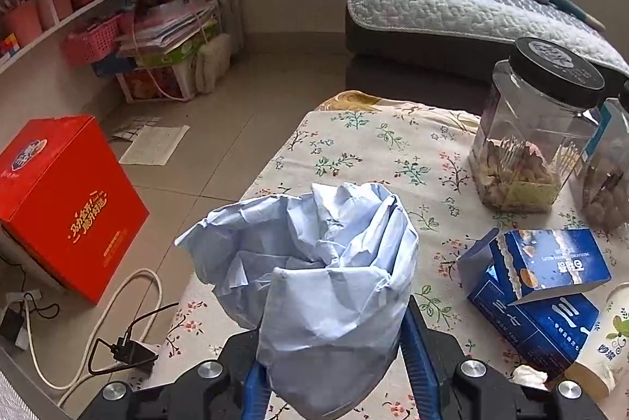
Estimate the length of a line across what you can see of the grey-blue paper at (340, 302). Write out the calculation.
True size: about 6.3 cm
Opposite edges: (270, 196), (386, 370)
Apparent size = sqrt((386 - 270)^2 + (370 - 196)^2) = 209 px
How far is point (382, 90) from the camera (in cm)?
56.2
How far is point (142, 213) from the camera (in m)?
0.65
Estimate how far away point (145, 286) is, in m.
0.56
